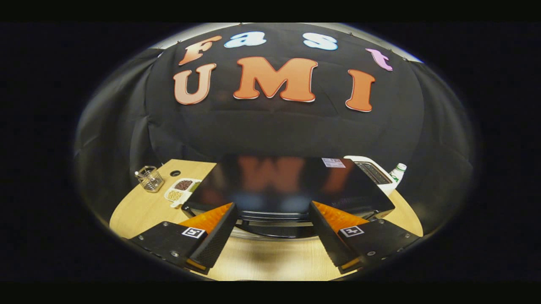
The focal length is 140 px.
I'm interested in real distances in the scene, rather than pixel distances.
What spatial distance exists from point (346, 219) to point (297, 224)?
94 millimetres

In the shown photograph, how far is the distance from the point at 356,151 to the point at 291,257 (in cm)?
71.4

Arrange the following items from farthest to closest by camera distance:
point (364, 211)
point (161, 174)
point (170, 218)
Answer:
1. point (161, 174)
2. point (170, 218)
3. point (364, 211)

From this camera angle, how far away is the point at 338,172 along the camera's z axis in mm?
282

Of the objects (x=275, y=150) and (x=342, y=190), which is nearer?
(x=342, y=190)

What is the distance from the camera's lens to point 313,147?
722 mm

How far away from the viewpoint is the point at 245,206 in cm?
18.4

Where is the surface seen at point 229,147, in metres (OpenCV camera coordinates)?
(-0.256, -0.065, 0.774)

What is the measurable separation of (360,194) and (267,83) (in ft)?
2.123

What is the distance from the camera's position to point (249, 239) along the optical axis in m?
0.297

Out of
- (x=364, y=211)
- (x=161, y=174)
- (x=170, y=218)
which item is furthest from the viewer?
(x=161, y=174)

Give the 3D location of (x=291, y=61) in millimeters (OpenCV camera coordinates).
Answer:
(85, -535, 508)

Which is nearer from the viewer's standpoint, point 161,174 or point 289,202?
point 289,202

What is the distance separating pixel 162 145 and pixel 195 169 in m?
0.531

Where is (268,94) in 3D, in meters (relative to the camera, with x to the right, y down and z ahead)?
(-0.026, -0.357, 0.614)

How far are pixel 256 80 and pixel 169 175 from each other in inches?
27.03

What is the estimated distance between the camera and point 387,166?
0.712 meters

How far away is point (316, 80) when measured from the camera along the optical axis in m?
0.551

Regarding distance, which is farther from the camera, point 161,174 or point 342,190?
point 161,174

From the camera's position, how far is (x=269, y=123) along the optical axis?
690mm

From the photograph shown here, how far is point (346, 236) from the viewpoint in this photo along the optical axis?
0.221ft

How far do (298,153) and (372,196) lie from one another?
0.564 meters

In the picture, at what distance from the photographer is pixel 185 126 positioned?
0.736 meters
